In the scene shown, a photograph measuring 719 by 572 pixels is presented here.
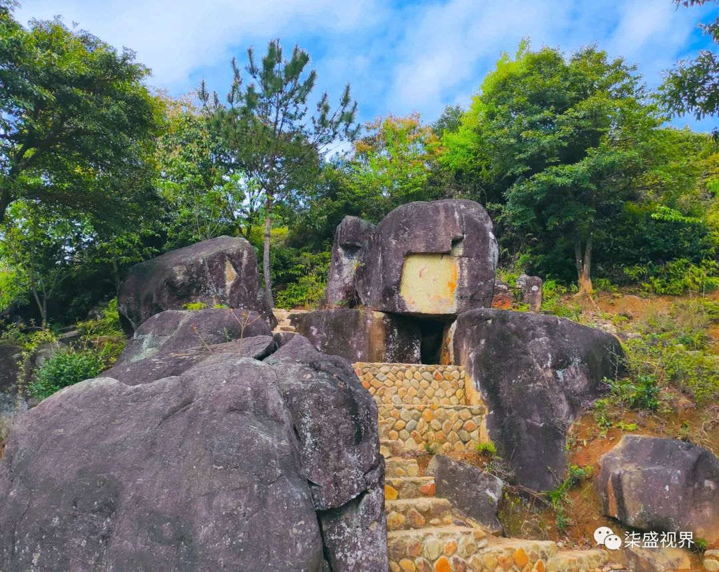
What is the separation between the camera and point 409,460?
706 centimetres

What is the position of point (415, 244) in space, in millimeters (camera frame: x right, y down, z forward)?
(1225, -914, 11562)

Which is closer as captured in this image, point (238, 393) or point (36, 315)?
point (238, 393)

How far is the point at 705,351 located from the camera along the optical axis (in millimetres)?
10180

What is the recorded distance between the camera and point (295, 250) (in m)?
18.2

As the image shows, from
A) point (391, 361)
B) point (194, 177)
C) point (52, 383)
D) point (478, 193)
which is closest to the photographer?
point (52, 383)

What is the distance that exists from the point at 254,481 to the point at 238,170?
541 inches

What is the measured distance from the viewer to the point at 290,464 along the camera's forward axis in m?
3.89

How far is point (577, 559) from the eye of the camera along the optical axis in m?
6.27

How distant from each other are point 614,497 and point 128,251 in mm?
10995

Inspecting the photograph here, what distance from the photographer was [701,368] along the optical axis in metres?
8.59

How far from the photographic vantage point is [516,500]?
24.2ft

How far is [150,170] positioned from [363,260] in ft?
17.7

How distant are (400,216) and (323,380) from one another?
773cm

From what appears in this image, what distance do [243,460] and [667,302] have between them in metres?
14.9

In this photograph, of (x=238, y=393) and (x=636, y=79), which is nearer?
(x=238, y=393)

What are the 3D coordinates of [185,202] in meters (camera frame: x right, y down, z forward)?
(-4.62, -2.21, 14.09)

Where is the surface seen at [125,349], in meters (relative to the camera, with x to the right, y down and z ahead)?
(-3.32, 0.90, 7.52)

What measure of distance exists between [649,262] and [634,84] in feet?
17.8

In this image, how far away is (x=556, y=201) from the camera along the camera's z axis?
16.9m

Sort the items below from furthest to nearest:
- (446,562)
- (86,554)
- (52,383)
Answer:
(52,383), (446,562), (86,554)

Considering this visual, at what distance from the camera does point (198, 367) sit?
469cm

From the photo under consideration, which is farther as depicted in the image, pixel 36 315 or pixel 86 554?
pixel 36 315
